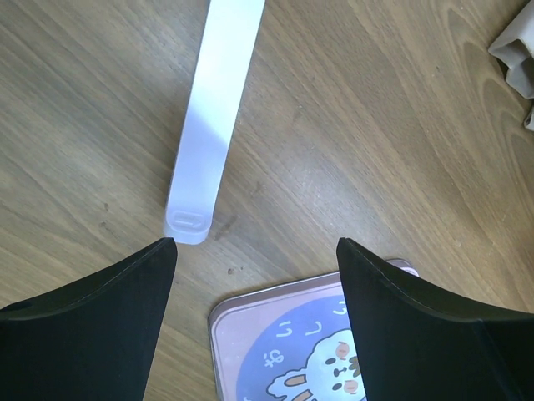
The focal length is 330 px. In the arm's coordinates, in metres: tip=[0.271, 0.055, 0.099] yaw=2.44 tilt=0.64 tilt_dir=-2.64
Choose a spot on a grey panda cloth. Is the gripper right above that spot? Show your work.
Grey panda cloth: at (512, 48)
Where the gripper would land: (227, 197)
Offset right in the picture ~ 0.206 m
Offset up in the picture ~ 0.102 m
Picture right, in the arm's axes = (cos(yaw), sin(yaw)) = (cos(2.44), sin(2.44)) = (-0.764, 0.645)
Picture up, in the arm's axes = (-sin(yaw), cos(yaw)) = (-0.645, -0.764)
Move = offset right * picture right + offset up * picture up = 0.206 * (-0.764, 0.645) + 0.102 * (-0.645, -0.764) = (-0.223, 0.055) m
Target = tip + move = (0.271, 0.055) + (-0.223, 0.055) = (0.048, 0.110) m
Length of the move = sqrt((-0.223)**2 + 0.055**2) = 0.230 m
Lined up (within 0.02 m)? 0.230 >= 0.02, so no
